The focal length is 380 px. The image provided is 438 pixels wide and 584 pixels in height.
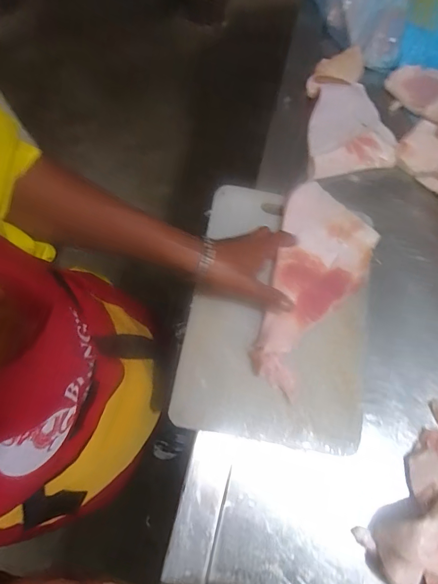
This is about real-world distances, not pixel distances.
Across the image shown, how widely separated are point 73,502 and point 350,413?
1.235 ft

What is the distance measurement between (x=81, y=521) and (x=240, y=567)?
34.39 inches

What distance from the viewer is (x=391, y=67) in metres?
0.68

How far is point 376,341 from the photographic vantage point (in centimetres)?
52.5

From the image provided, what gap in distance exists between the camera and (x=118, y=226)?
42.0 cm

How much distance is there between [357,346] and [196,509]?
0.28 metres

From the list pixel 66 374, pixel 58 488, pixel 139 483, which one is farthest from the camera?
pixel 139 483

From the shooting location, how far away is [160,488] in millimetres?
1179

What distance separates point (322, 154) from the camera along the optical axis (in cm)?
62.5

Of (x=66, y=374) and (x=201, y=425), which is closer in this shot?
(x=66, y=374)

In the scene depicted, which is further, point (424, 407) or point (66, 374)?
point (424, 407)

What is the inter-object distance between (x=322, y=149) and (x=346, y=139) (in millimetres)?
40

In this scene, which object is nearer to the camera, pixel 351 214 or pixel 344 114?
pixel 351 214

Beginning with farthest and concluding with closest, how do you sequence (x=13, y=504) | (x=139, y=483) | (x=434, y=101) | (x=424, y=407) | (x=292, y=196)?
1. (x=139, y=483)
2. (x=434, y=101)
3. (x=292, y=196)
4. (x=424, y=407)
5. (x=13, y=504)

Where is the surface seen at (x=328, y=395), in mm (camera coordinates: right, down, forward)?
(140, 133, 490)

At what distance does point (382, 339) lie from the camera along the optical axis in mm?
527

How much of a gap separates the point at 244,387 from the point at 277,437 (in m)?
0.07

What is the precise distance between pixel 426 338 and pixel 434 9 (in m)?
0.54

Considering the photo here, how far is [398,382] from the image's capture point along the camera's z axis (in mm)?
503

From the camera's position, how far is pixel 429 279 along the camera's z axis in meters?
0.56

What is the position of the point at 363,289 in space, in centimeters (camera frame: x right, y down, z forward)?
(19.5, -0.4, 51.6)

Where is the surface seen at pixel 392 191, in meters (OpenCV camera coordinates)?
(0.275, -0.159, 0.607)

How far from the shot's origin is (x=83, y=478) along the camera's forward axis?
19.42 inches
